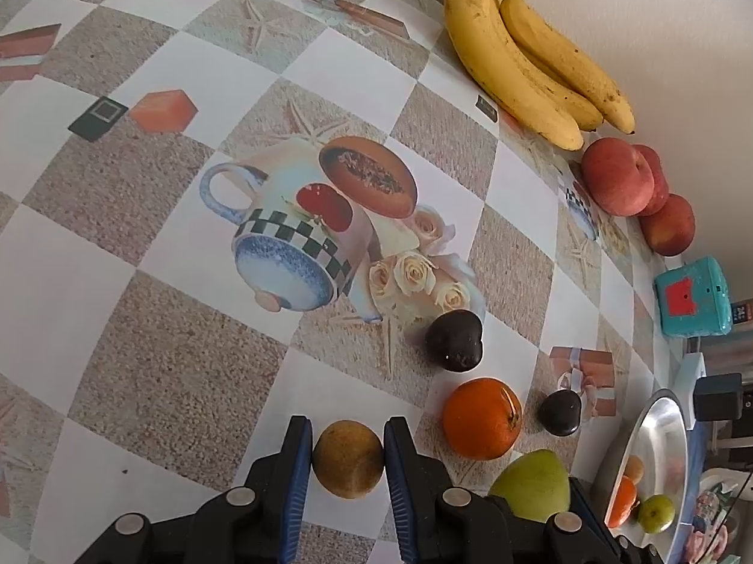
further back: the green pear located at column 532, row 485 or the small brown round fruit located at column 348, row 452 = the green pear
